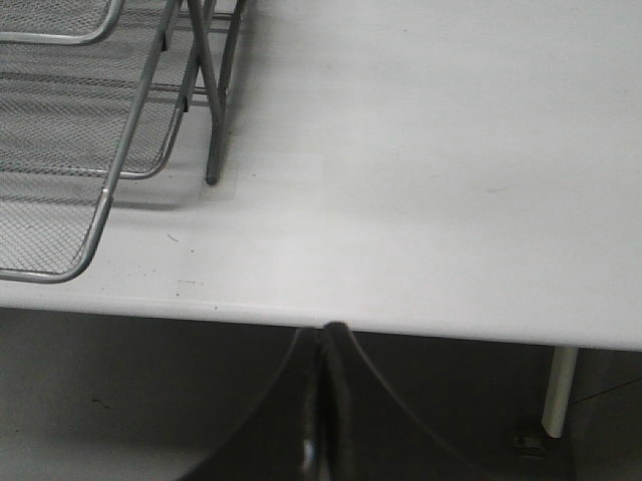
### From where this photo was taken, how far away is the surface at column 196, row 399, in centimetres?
About 103.0 centimeters from the camera.

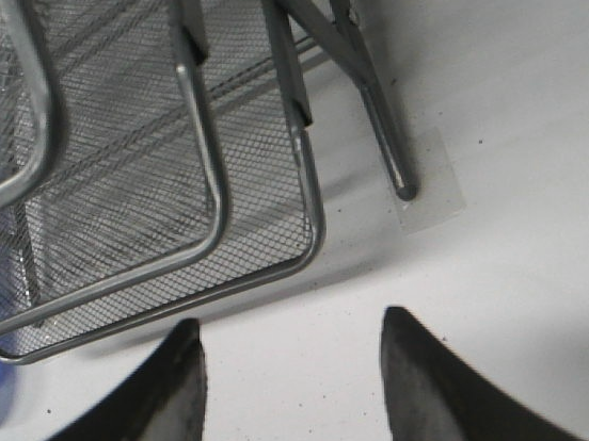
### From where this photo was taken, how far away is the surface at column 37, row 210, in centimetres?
About 37.2 centimeters from the camera.

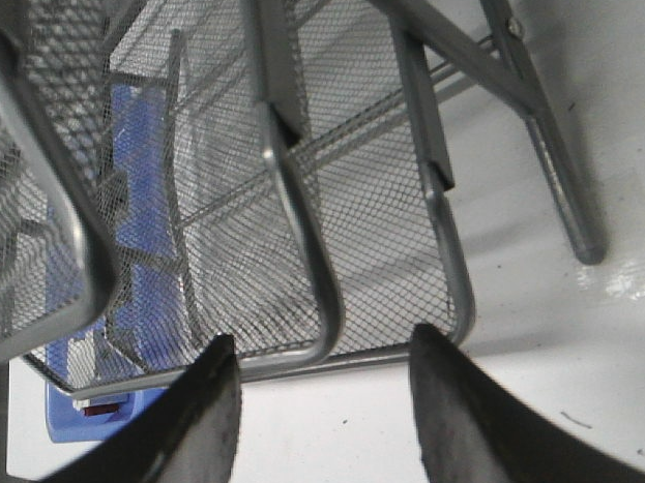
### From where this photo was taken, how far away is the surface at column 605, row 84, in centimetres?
About 18.6 centimeters from the camera.

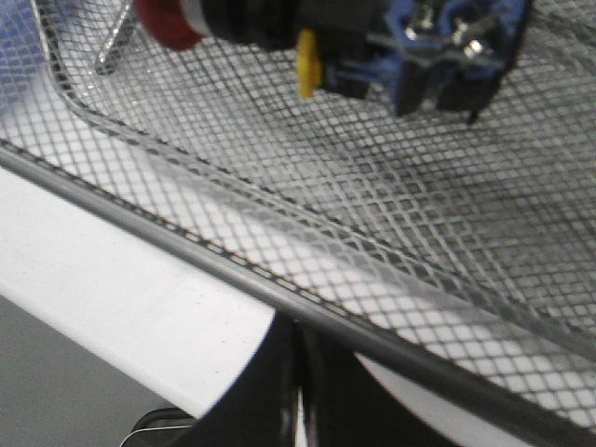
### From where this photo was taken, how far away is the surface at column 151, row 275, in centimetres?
About 20.9 centimeters from the camera.

